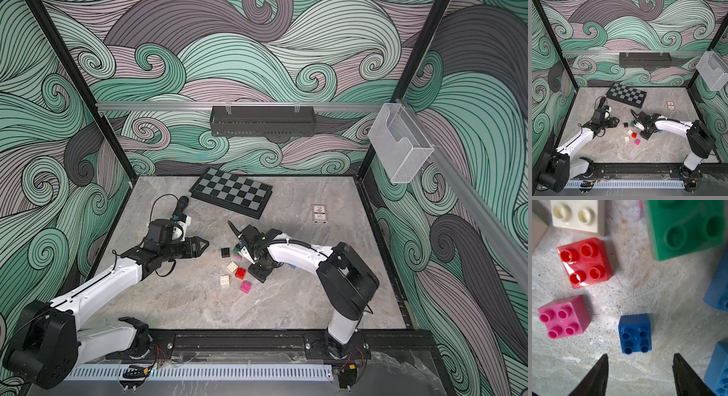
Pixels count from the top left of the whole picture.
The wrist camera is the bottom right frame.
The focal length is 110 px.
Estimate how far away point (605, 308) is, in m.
0.120
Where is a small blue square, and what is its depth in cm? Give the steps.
Location: (634, 333)
Edge pixels: (619, 335), (651, 332)
Apparent size = sqrt((651 - 619)^2 + (335 - 332)^2) = 32 px
Actual size ≈ 3.0 cm
Distance = focal length * actual size / apparent size = 110 * 3.0 / 32 = 10.3 cm
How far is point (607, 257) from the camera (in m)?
0.101
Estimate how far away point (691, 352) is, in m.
0.143
